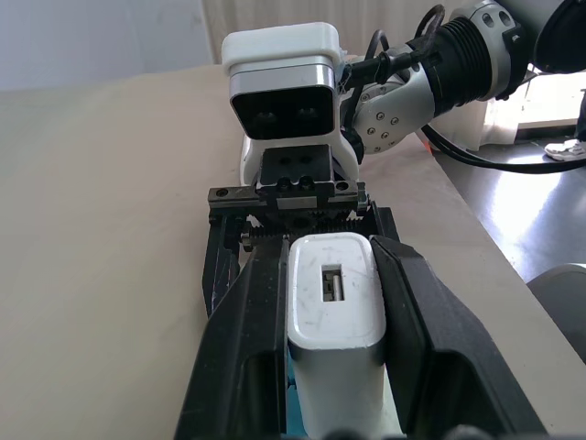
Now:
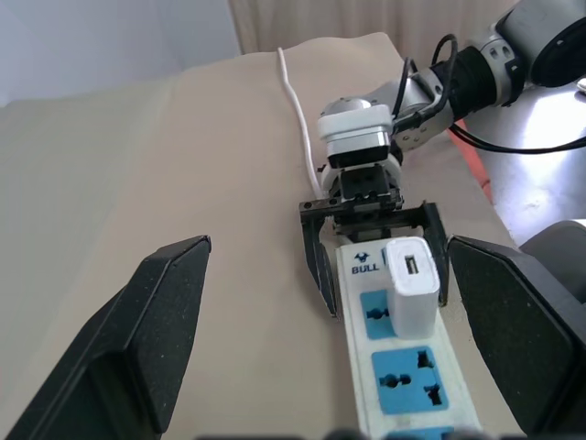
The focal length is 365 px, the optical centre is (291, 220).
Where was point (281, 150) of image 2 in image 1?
[217, 152]
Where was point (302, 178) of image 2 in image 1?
[233, 182]
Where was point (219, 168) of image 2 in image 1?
[133, 167]
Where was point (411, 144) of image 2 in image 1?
[378, 142]
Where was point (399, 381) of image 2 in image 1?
out of view
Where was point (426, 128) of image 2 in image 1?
[397, 119]
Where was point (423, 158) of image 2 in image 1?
[392, 168]
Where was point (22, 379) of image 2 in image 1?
out of view
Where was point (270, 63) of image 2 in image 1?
hidden
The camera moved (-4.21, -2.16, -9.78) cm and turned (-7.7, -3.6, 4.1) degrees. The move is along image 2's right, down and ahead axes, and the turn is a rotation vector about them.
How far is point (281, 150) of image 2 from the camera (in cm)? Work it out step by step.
Match in image 1: (217, 152)
Lens distortion: small
Without the rotation = (217, 152) rotated by (7.7, 3.6, -4.1) degrees = (232, 106)
Parallax in x = 232 - 281 = -49 px
Pixels from centre = 232 - 291 = -59 px
Depth = (focal length * move right - pixels from centre * move ahead) / parallax = (365 * (-4.21) - (-59) * (-9.78)) / (-49) = (-1536.65 - 577.02) / (-49) = -2113.67 / (-49) = 43.1 cm
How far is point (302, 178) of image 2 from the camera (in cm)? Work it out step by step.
Match in image 1: (233, 182)
Lens distortion: small
Without the rotation = (233, 182) rotated by (7.7, 3.6, -4.1) degrees = (251, 135)
Parallax in x = 251 - 302 = -51 px
Pixels from centre = 251 - 291 = -40 px
Depth = (focal length * move right - pixels from centre * move ahead) / parallax = (365 * (-4.21) - (-40) * (-9.78)) / (-51) = (-1536.65 - 391.2) / (-51) = -1927.85 / (-51) = 37.8 cm
